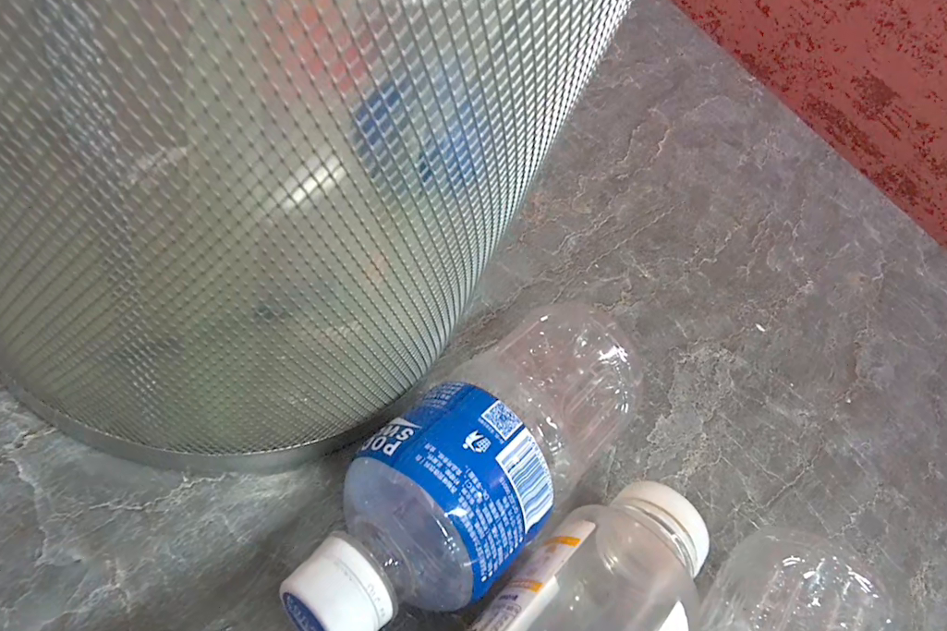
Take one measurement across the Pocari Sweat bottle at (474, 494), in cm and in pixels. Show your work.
Physical size ≈ 6.1 cm
Opposite edges: (389, 423), (530, 540)
Apparent size = √((530 − 389)² + (540 − 423)²) = 183 px
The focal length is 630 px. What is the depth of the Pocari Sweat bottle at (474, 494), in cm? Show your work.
Depth = focal length × physical size ÷ apparent size = 630 × 6.1 ÷ 183 = 21.0 cm
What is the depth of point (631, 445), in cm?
31.3
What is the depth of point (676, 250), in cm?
41.5
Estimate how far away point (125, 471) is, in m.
0.231
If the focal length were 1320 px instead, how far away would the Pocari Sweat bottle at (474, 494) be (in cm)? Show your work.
Depth = focal length × physical size ÷ apparent size = 1320 × 6.1 ÷ 183 = 44.0 cm
